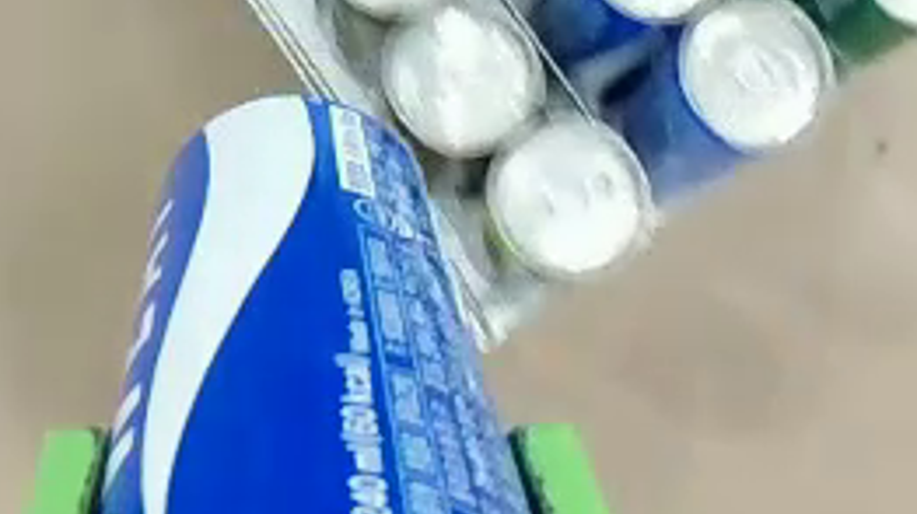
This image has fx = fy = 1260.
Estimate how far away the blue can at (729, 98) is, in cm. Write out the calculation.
Actual size: about 4.7 cm
Edge pixels: (688, 29), (762, 152)
Apparent size = sqrt((762 - 688)^2 + (152 - 29)^2) = 144 px
Depth = focal length * actual size / apparent size = 1260 * 4.7 / 144 = 41.1 cm
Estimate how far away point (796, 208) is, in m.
0.524
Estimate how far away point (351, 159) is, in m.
0.181
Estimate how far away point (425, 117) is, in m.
0.408
